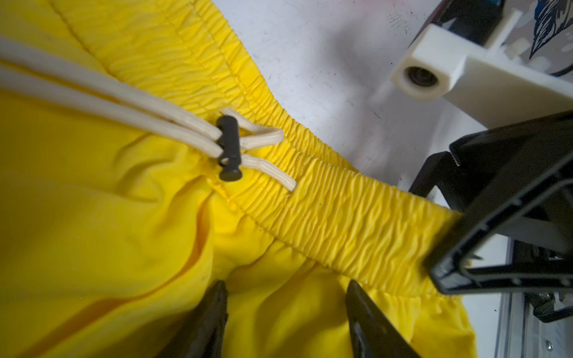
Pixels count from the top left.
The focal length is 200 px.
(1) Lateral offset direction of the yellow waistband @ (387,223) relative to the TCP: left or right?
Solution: right
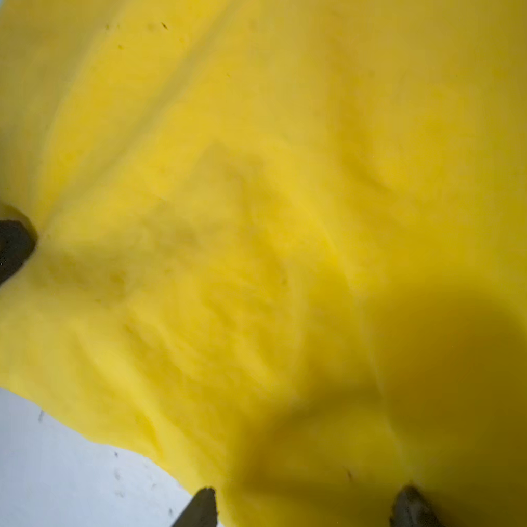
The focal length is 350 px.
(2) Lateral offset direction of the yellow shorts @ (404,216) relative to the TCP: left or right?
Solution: right
